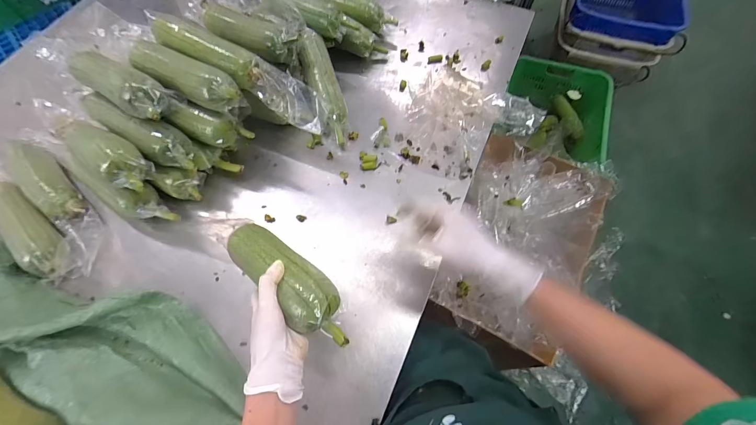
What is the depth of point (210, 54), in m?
0.56
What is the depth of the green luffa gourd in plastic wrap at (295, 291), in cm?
42.5
